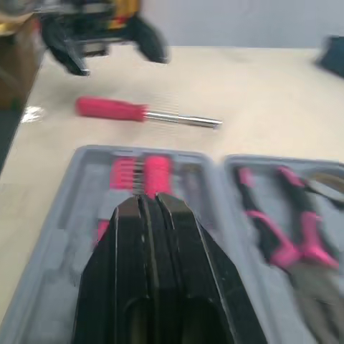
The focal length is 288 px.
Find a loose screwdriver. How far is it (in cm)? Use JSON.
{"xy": [117, 110], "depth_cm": 34.4}
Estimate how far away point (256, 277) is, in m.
0.170
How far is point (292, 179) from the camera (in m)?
0.244
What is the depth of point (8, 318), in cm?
14.4
